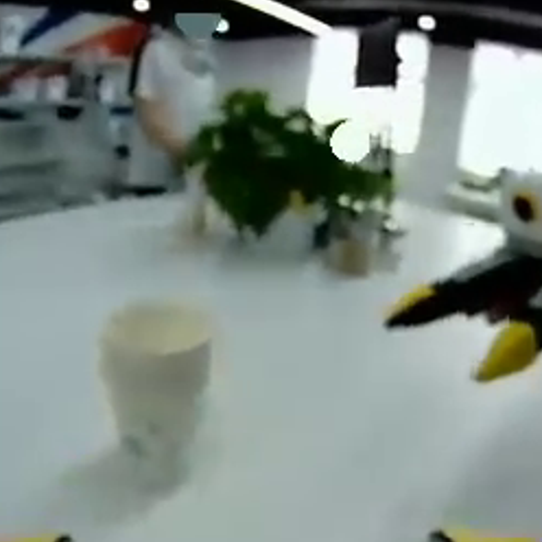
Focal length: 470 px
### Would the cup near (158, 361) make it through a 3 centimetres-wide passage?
no

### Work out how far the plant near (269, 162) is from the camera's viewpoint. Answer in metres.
0.720 metres

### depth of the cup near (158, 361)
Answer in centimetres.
27.5 centimetres

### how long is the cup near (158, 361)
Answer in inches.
5.3 inches

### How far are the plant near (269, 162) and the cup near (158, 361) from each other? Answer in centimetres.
54.7 centimetres

